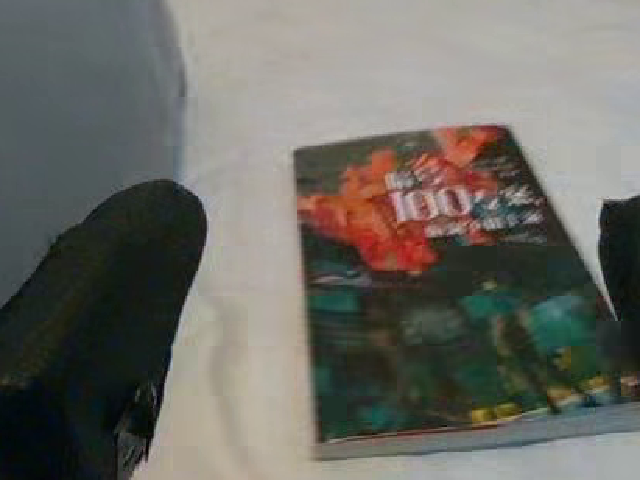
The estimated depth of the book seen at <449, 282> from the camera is 12.7 in.
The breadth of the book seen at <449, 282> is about 5.5 in.
